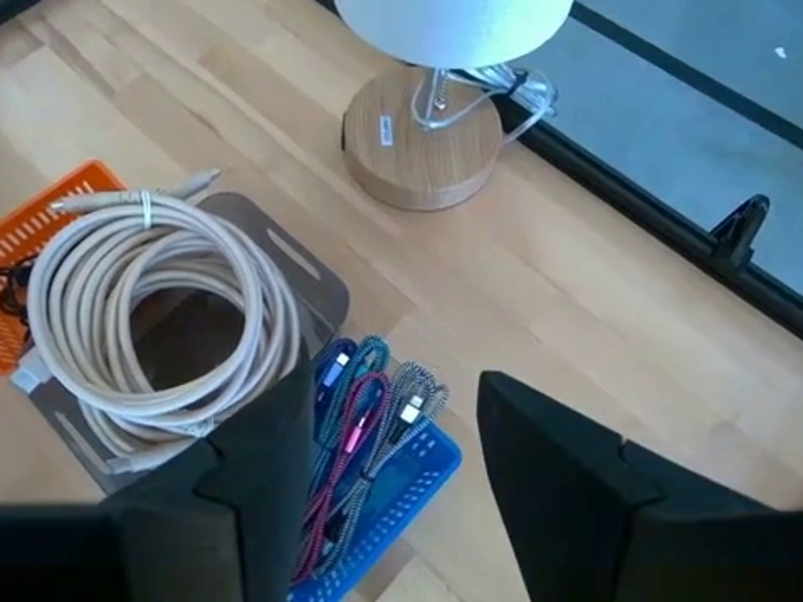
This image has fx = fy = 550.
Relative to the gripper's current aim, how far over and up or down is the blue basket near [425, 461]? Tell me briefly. Slide 4.1 centimetres right and 18.0 centimetres down.
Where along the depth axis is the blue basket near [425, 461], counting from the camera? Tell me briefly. Depth: 37.5 centimetres.
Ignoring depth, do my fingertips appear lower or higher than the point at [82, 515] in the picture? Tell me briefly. The fingertips are higher in the picture.
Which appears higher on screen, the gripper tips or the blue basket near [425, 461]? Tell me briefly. The gripper tips are higher in the 2D image.
